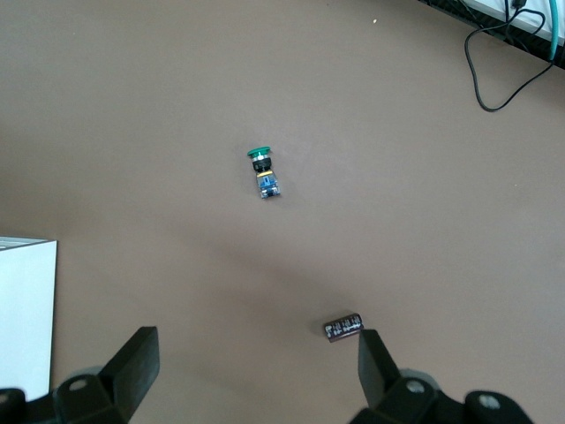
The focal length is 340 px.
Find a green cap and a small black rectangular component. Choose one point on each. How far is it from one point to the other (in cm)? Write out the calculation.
Green cap: pixel (261, 150), depth ≈ 53.5 cm
Small black rectangular component: pixel (348, 326), depth ≈ 55.3 cm
Gap across the image ≈ 31.4 cm
Depth gap = 55.3 - 53.5 = 1.8 cm
Straight-line distance = √(gap across the image² + depth gap²) = √(31.4² + 1.8²) = 31.5 cm
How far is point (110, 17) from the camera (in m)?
0.55
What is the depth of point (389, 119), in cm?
55.3
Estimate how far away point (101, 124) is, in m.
0.56
